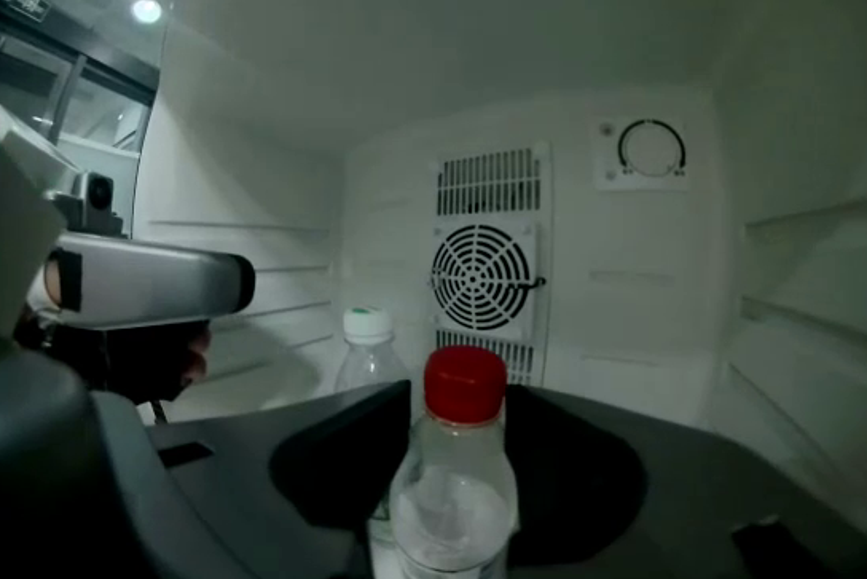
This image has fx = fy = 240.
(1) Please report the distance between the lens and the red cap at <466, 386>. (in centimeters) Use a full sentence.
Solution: In this image, the depth of the red cap at <466, 386> is roughly 7cm.
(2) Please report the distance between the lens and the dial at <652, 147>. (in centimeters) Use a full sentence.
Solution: In this image, the depth of the dial at <652, 147> is roughly 12cm.
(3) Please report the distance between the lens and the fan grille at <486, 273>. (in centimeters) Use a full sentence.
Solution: In this image, the depth of the fan grille at <486, 273> is roughly 17cm.
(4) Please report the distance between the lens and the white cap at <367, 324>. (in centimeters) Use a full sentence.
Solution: In this image, the depth of the white cap at <367, 324> is roughly 14cm.
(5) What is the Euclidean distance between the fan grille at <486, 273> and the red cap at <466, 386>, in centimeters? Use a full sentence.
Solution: The real-world distance between the fan grille at <486, 273> and the red cap at <466, 386> is approximately 10cm.
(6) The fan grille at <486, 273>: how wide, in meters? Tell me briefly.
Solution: The fan grille at <486, 273> is approximately 0.08m in width.
